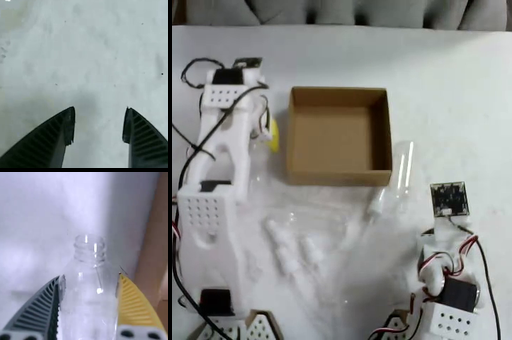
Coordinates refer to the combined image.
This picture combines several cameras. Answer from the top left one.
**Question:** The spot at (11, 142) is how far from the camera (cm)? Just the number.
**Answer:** 13.9

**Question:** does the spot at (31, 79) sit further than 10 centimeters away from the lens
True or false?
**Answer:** True.

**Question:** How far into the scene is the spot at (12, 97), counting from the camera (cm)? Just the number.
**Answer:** 14.2

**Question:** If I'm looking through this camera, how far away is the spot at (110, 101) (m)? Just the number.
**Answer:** 0.148

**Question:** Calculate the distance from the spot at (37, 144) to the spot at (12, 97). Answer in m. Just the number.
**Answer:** 0.050

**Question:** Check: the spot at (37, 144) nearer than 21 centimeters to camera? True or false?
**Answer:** True.

